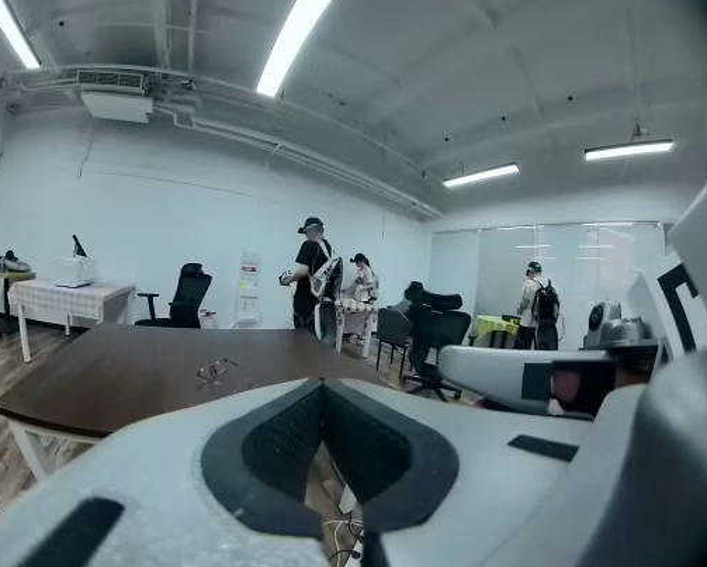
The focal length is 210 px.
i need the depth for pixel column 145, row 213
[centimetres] About 175.5 centimetres.
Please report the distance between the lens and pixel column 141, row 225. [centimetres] The depth is 173.9 centimetres.
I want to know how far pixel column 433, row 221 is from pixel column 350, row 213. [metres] It comes to 2.257 metres.
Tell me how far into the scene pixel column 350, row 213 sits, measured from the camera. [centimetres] I'd say 365.5 centimetres.
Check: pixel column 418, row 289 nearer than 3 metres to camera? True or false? False
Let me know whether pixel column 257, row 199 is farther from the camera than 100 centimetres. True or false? True
